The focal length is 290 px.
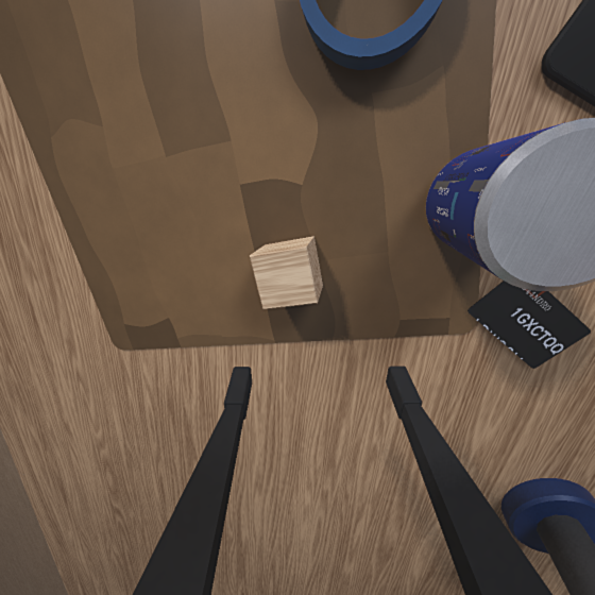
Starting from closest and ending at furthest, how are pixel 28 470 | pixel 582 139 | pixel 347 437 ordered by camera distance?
pixel 582 139, pixel 347 437, pixel 28 470

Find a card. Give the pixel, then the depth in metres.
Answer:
(528, 322), 0.252 metres

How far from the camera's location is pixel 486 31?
19.1 centimetres

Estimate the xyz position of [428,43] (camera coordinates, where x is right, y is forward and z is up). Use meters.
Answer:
(0.089, 0.198, 0.173)

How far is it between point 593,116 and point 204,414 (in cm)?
45.0

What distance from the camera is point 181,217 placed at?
0.275m

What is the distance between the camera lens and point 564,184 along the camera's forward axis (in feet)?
0.402

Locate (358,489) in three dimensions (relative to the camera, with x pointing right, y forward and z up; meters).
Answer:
(0.076, 0.364, -0.240)

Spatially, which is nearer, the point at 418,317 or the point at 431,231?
the point at 431,231

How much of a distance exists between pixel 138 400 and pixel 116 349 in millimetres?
76

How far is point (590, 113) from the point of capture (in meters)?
0.197

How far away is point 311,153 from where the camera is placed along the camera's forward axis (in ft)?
0.771

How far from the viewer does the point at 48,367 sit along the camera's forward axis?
385 mm

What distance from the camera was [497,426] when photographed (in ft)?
0.973

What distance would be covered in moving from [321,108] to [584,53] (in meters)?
0.167

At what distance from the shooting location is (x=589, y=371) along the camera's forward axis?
26.0 centimetres

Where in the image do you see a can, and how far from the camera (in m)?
(523, 207), 0.128 m

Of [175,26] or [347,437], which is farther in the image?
[347,437]

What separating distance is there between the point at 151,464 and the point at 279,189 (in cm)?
42.4

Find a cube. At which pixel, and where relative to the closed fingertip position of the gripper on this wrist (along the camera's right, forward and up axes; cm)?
[287,273], offset (-1.8, 9.0, 5.5)
